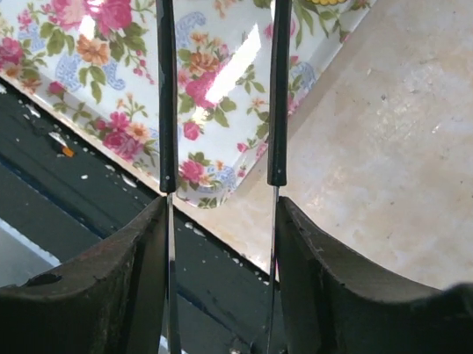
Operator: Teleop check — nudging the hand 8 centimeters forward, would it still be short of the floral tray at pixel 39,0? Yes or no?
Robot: yes
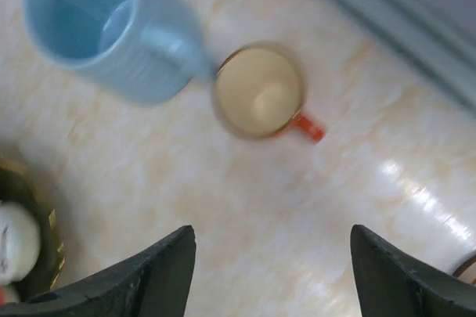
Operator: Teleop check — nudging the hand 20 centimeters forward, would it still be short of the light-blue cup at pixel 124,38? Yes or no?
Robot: no
